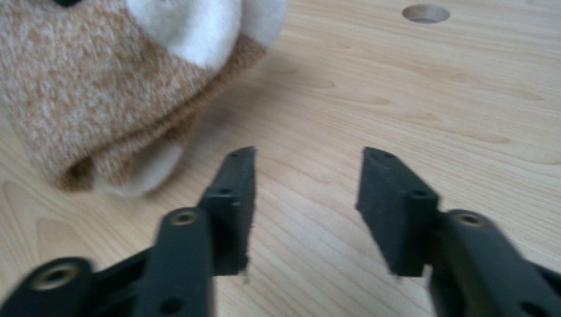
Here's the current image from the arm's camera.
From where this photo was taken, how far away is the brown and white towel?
~14.6 cm
